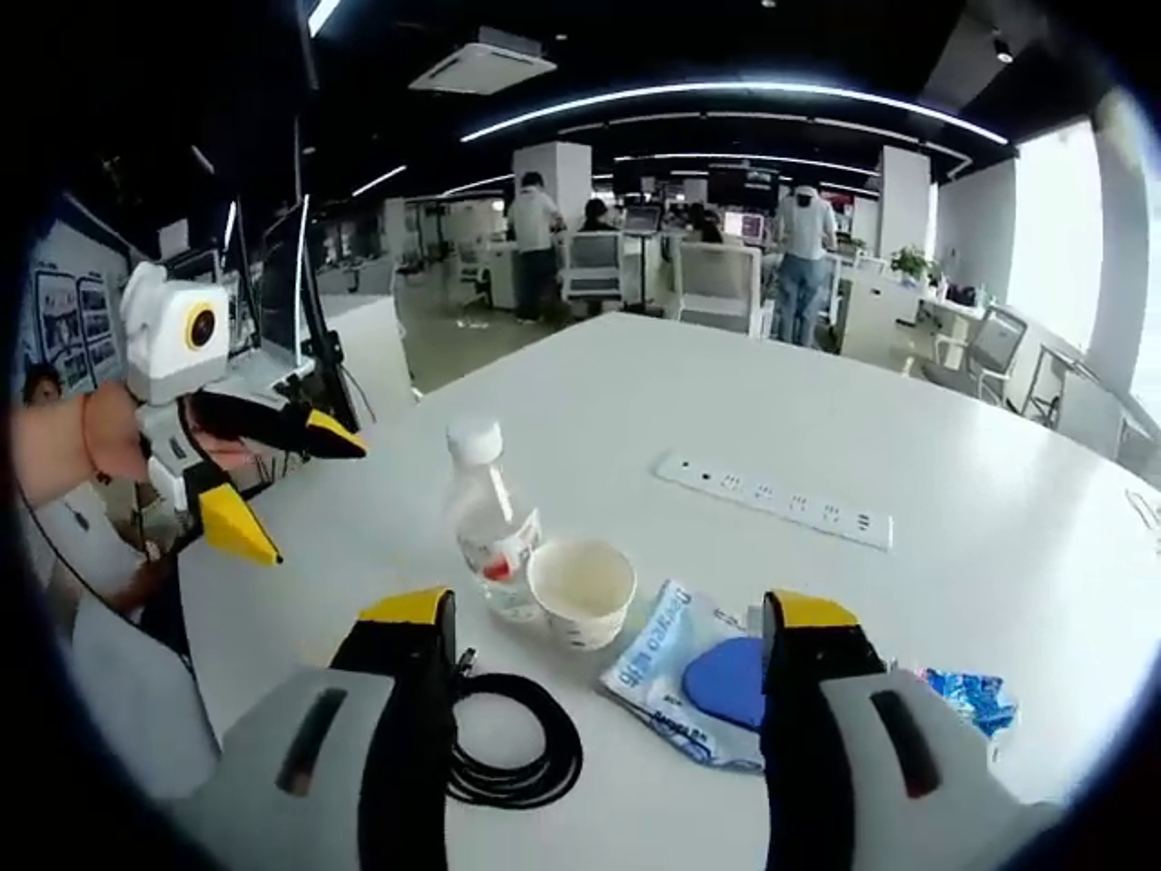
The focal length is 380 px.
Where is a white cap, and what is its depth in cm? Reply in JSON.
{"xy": [474, 440], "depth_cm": 20.4}
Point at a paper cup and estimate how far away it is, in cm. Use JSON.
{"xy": [583, 581], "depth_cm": 24.2}
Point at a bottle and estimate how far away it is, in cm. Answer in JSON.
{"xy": [494, 521], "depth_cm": 22.0}
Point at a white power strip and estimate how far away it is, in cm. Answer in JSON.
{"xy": [864, 527], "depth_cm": 33.7}
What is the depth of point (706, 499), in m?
0.401
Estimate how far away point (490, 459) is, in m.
0.212
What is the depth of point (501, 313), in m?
4.188
